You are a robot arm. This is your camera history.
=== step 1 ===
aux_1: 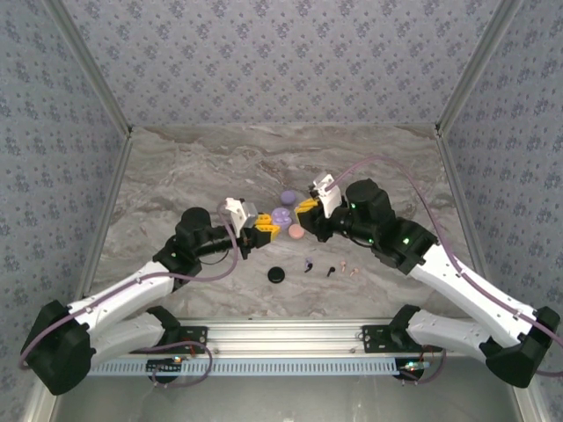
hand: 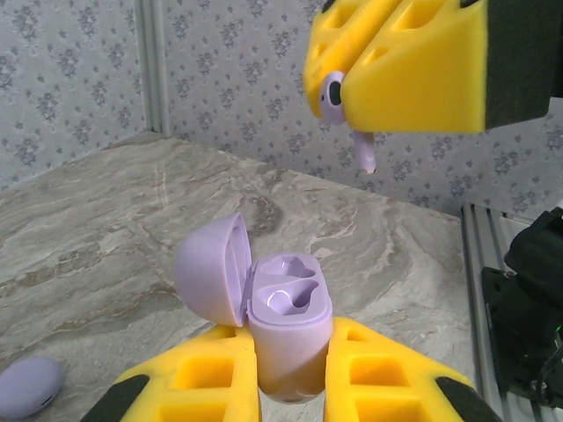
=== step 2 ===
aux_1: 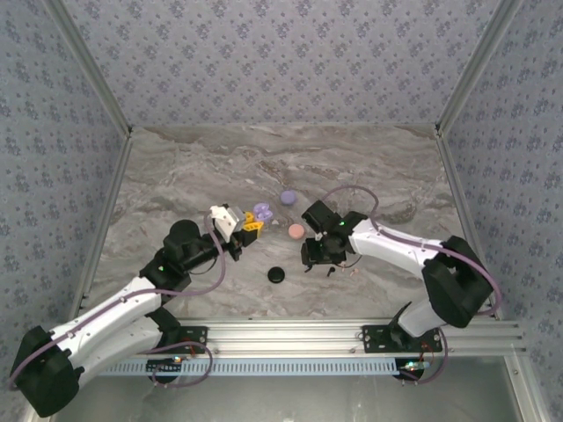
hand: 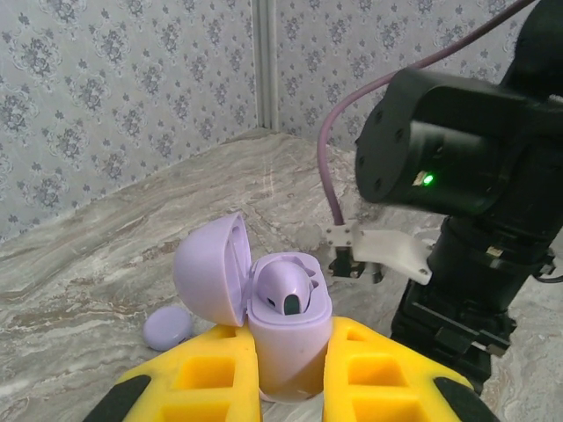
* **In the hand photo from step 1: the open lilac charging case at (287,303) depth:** 7.8cm
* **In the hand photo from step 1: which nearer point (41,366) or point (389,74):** point (389,74)
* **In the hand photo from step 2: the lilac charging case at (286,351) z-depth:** 7.4cm
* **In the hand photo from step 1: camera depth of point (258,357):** 7.3cm
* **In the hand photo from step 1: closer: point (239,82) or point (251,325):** point (251,325)
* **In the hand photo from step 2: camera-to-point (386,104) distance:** 17.2cm
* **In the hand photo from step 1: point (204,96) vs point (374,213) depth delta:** 17.2cm
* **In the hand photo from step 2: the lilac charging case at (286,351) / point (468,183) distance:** 13.4cm
